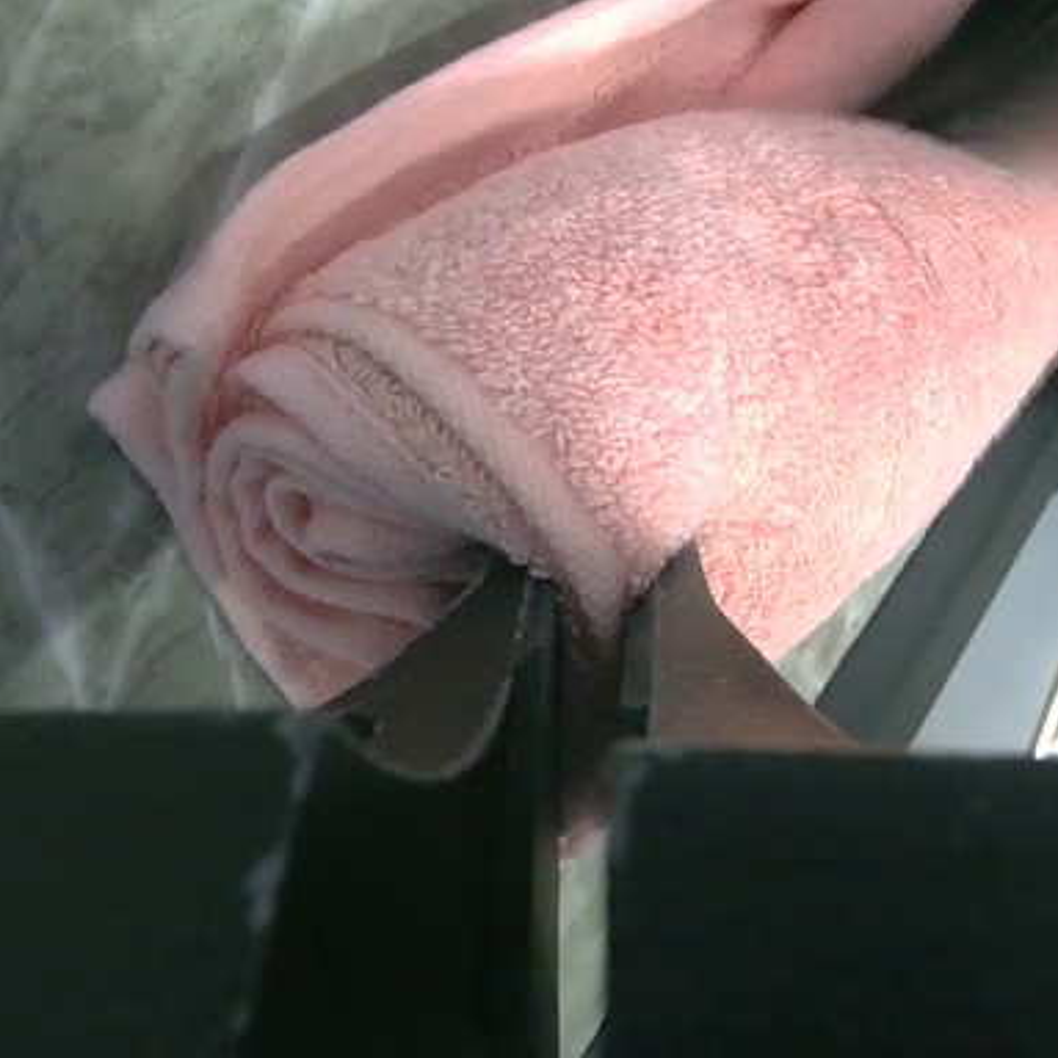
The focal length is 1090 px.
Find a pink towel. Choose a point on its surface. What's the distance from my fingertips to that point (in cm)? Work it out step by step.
Where the fingertips would meet: pixel (613, 531), depth: about 14.9 cm
Pink towel: pixel (600, 305), depth: about 12.2 cm
Forward = object depth - fingertip depth = 12.2 - 14.9 = -2.7 cm
Right of the fingertips: about 0.0 cm
Down from the fingertips: about -2.9 cm
Straight-line distance = sqrt(forward^2 + right^2 + down^2) = sqrt((-2.7)^2 + 0.0^2 + (-2.9)^2) = 4.0 cm
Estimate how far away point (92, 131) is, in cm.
12.3
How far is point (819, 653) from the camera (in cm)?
36.9
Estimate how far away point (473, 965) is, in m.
0.06
